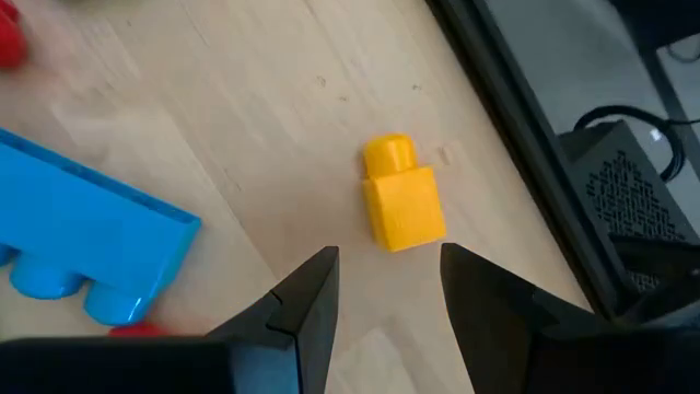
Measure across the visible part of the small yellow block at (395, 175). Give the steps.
Physical span ~ 6.0 cm
Opposite edges: (385, 134), (413, 247)
Apparent span = sqrt((413 - 385)**2 + (247 - 134)**2) = 116 px
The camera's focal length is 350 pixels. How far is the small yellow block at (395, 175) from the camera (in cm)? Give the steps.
Distance from the camera = focal length * physical span / apparent span = 350 * 6.0 / 116 = 18.1 cm
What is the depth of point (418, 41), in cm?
21.1
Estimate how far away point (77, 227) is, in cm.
15.0
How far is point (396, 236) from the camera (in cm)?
17.9
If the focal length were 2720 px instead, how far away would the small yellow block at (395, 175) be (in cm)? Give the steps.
Distance from the camera = focal length * physical span / apparent span = 2720 * 6.0 / 116 = 140.7 cm
